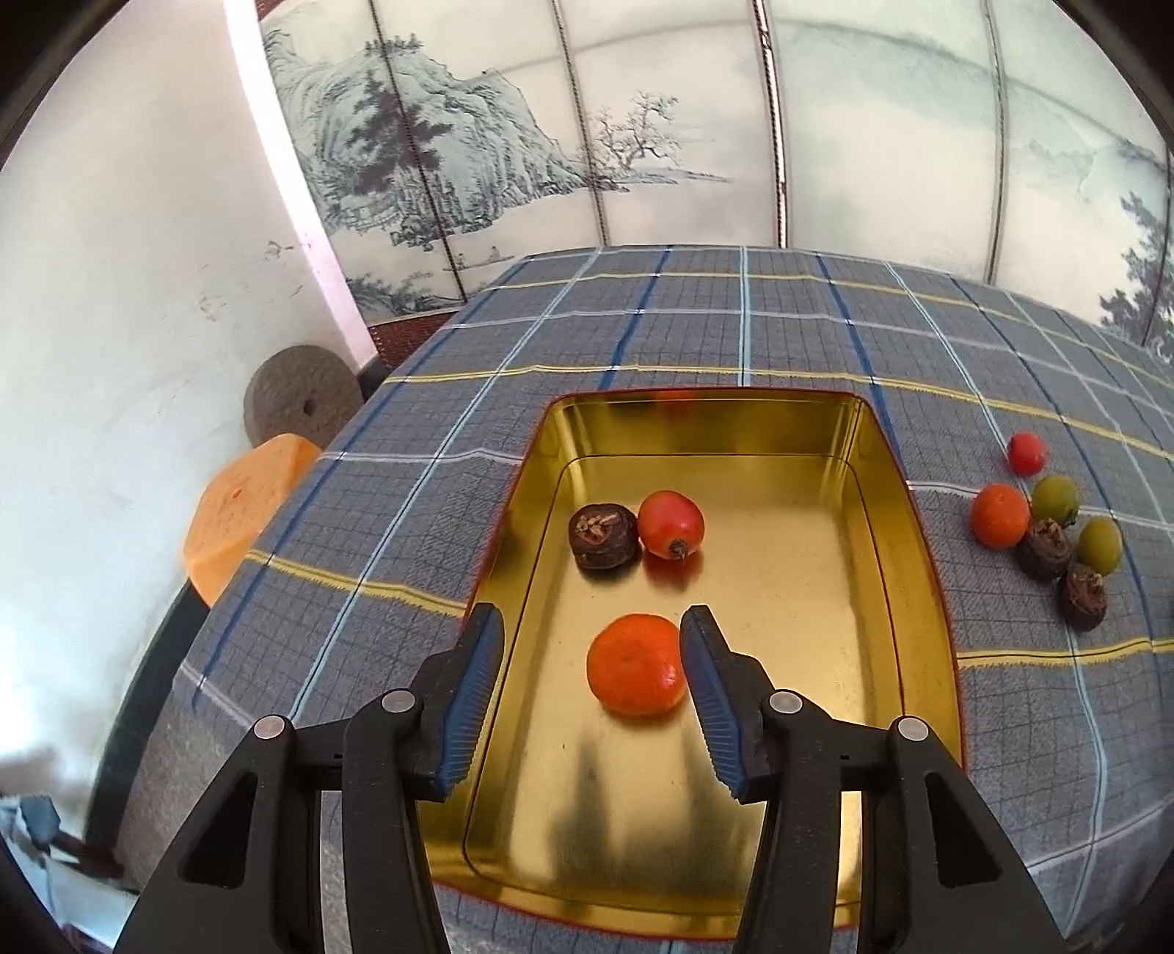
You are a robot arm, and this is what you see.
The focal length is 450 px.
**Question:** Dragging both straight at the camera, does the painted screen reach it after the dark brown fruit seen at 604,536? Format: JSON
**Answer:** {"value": "yes"}

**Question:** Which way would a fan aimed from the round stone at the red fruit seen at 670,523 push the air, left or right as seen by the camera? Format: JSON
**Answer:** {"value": "right"}

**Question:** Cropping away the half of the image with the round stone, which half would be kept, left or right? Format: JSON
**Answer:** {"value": "right"}

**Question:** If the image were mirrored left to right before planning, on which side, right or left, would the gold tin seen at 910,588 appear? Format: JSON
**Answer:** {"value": "left"}

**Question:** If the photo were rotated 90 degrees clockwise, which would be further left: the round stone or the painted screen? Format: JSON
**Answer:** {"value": "the round stone"}

